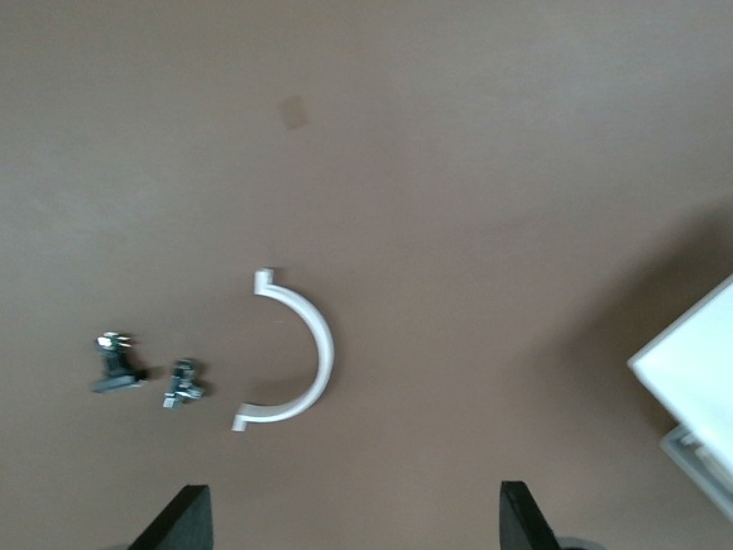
left or right from the jaws to the white curved clip at (252, 414):
left
the white curved clip at (252, 414) offset from fingertips along pointing direction (centimeters):
40.3
